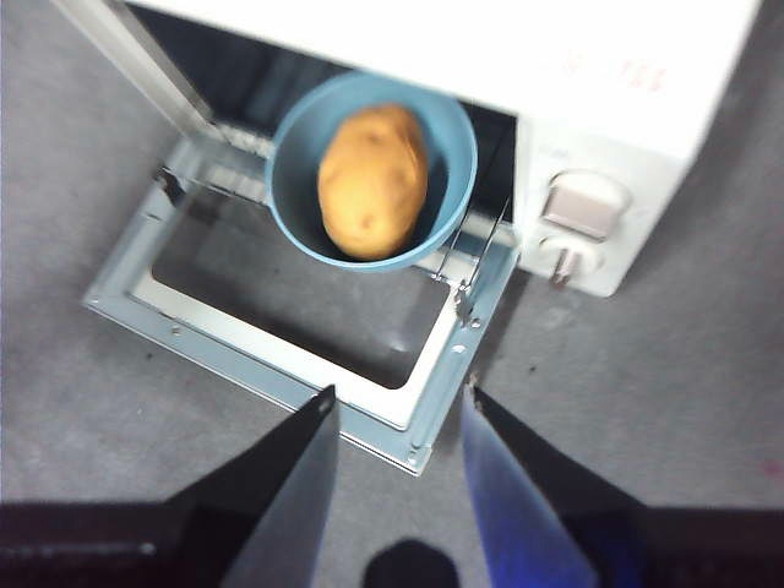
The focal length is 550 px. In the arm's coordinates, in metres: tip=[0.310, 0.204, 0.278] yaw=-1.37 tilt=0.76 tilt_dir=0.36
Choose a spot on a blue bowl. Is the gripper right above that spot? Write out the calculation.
Blue bowl: at (306, 131)
Spot straight below the gripper: (453, 474)
Offset right in the image ≈ -0.077 m
Offset up in the image ≈ 0.184 m
Image right, in the arm's axes = (cos(yaw), sin(yaw)) = (cos(-1.37), sin(-1.37)) = (0.199, -0.980)
Image up, in the arm's axes = (-sin(yaw), cos(yaw)) = (0.980, 0.199)
Move = offset right × image right + offset up × image up = -0.077 × (0.199, -0.980) + 0.184 × (0.980, 0.199) = (0.165, 0.112) m
Target = tip + move = (0.310, 0.204) + (0.165, 0.112) = (0.475, 0.316) m
Length of the move = √(0.165² + 0.112²) = 0.199 m
Lined up (within 0.02 m)? 0.199 ≥ 0.02, so no
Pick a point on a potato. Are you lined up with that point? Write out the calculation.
Potato: at (374, 164)
Spot straight below the gripper: (453, 474)
Offset right in the image ≈ -0.033 m
Offset up in the image ≈ 0.151 m
Image right, in the arm's axes = (cos(yaw), sin(yaw)) = (cos(-1.37), sin(-1.37)) = (0.199, -0.980)
Image up, in the arm's axes = (-sin(yaw), cos(yaw)) = (0.980, 0.199)
Move = offset right × image right + offset up × image up = -0.033 × (0.199, -0.980) + 0.151 × (0.980, 0.199) = (0.141, 0.062) m
Target = tip + move = (0.310, 0.204) + (0.141, 0.062) = (0.451, 0.266) m
Length of the move = √(0.141² + 0.062²) = 0.154 m
Lined up (within 0.02 m)? 0.154 ≥ 0.02, so no
